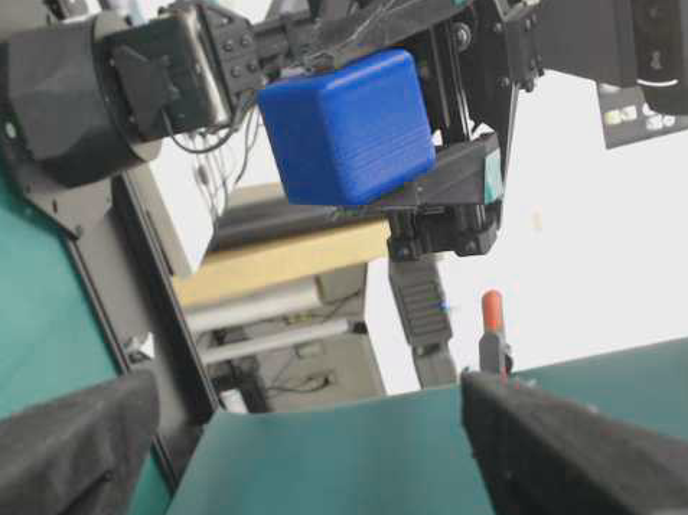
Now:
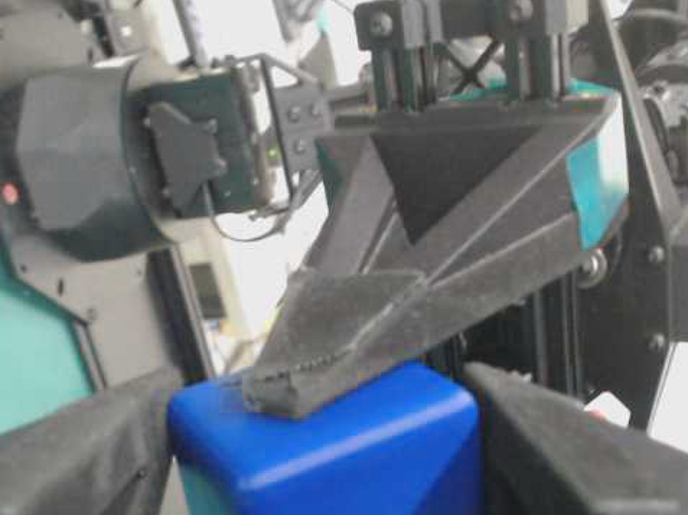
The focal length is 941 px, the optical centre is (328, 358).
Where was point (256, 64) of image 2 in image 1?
[193, 8]
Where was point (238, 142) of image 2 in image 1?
[186, 72]
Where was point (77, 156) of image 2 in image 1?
[60, 95]
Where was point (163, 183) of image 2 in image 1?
[130, 112]
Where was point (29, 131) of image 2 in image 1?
[18, 79]
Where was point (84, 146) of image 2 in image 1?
[65, 86]
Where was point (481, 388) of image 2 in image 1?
on the gripper
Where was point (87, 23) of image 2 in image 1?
out of view
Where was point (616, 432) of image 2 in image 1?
on the gripper
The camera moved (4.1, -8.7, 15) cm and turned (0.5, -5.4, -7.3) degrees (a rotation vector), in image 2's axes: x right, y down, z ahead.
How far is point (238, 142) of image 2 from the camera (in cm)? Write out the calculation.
Match in image 1: (186, 72)
Lens distortion: small
With the camera's turn undone = (186, 72) rotated by (-0.5, 5.4, 7.3) degrees = (312, 73)
Parallax in x = 312 - 238 = 74 px
Pixels from centre = 312 - 328 = -16 px
Depth = (focal length * move right - pixels from centre * move ahead) / parallax = (941 * 4.1 - (-16) * 15) / 74 = (3858.1 - (-240)) / 74 = 4098.1 / 74 = 55.4 cm
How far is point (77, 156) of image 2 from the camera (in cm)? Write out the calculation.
Match in image 1: (60, 95)
Lens distortion: small
With the camera's turn undone = (60, 95) rotated by (-0.5, 5.4, 7.3) degrees = (188, 83)
Parallax in x = 188 - 77 = 111 px
Pixels from centre = 188 - 328 = -140 px
Depth = (focal length * move right - pixels from centre * move ahead) / parallax = (941 * 4.1 - (-140) * 15) / 111 = (3858.1 - (-2100)) / 111 = 5958.1 / 111 = 53.7 cm
